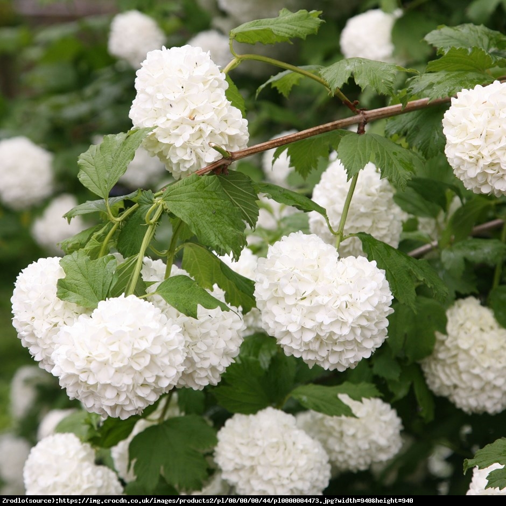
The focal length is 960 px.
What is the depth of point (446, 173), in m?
0.618
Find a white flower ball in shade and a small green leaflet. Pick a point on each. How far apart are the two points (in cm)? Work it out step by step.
White flower ball in shade: at (322, 302), depth ~ 45.3 cm
Small green leaflet: at (278, 28), depth ~ 49.2 cm
Offset across the image ~ 14.0 cm
Depth offset = 49.2 - 45.3 = 3.9 cm
Straight-line distance = sqrt(offset across the image**2 + depth offset**2) = sqrt(14.0**2 + 3.9**2) = 14.5 cm
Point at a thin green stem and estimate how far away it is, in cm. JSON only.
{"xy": [345, 211], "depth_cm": 50.6}
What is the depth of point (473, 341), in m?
0.580
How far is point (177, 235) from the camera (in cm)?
48.2
